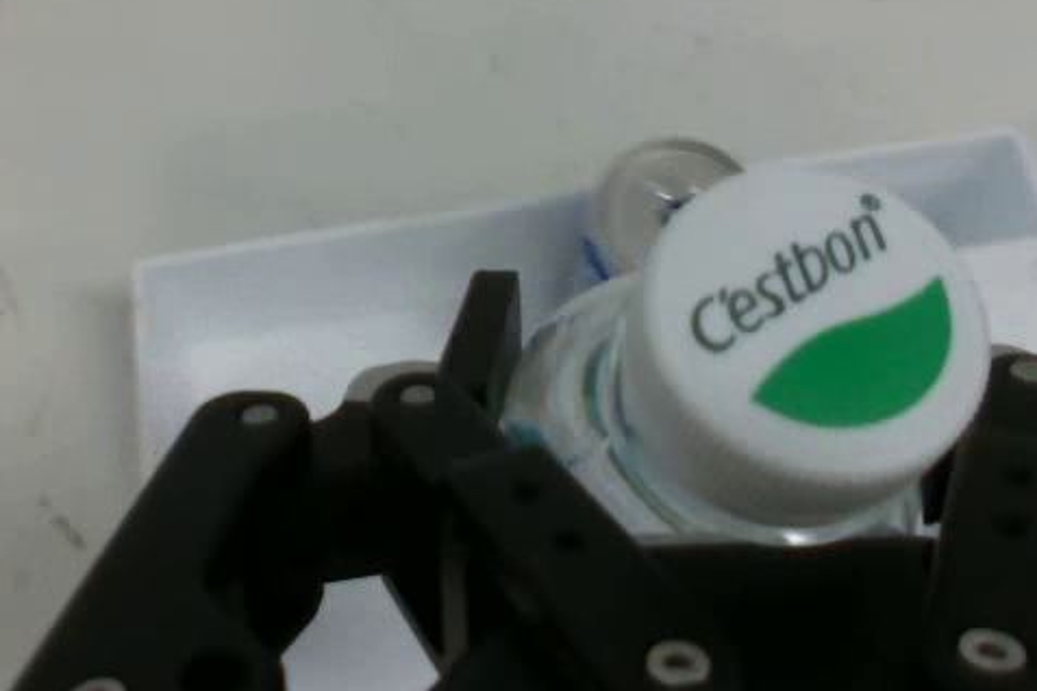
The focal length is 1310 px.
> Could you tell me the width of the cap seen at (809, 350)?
~33 mm
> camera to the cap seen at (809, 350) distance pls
~128 mm
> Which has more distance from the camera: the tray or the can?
The tray
